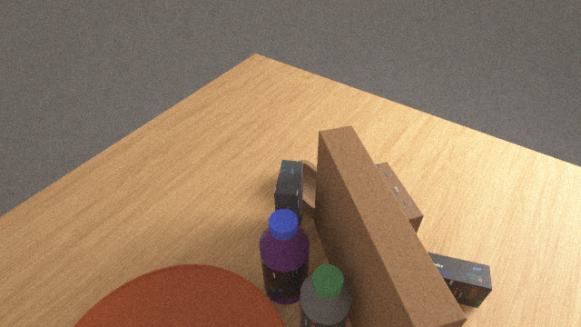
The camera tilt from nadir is 45 degrees.
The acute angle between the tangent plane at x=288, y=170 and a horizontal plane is 0 degrees.
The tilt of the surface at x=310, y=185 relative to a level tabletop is 0 degrees.
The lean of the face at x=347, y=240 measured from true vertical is 0 degrees.
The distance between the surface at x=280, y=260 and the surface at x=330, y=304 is 6.7 centimetres.
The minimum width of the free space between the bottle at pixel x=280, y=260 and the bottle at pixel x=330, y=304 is 1.2 centimetres.
